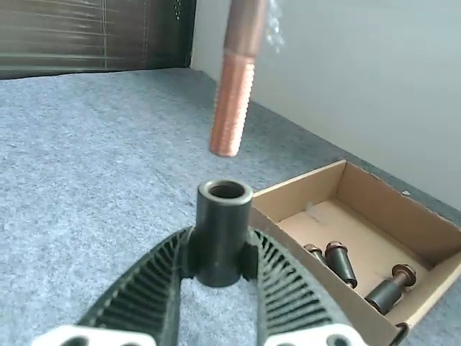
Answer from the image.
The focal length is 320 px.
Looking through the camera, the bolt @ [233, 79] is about 81 millimetres away.
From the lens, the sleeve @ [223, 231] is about 103 millimetres away.
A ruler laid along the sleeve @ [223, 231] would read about 37 millimetres.
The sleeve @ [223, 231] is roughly 17 millimetres across.
